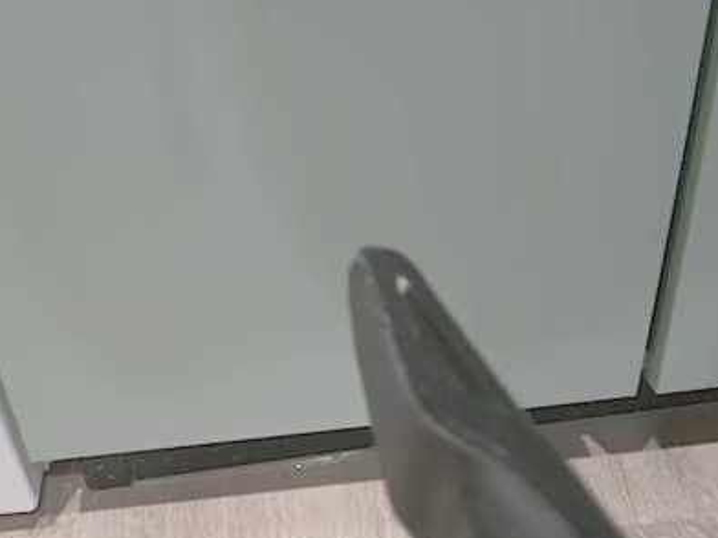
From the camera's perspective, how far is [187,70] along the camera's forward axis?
43.9 cm

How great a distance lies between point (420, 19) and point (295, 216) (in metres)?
0.131

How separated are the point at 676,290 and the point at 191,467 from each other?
35.1 centimetres

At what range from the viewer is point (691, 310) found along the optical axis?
614 mm

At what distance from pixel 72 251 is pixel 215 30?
6.28 inches

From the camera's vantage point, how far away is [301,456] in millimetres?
668

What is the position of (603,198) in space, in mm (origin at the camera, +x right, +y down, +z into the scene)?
(135, -41, 545)

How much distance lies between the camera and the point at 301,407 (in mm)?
612

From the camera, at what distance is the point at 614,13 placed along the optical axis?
46.8 cm

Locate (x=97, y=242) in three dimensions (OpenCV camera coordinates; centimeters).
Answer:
(-14.8, -1.3, 49.6)

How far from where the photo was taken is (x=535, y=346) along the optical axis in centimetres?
61.4

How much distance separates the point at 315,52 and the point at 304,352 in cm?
21.0

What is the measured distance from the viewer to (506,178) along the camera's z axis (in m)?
0.521

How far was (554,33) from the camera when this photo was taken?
469 mm

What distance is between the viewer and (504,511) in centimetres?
8.1

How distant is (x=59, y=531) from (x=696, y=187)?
0.491m

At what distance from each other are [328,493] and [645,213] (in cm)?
30.8

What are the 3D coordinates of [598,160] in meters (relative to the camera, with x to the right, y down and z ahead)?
(0.128, -0.061, 0.525)
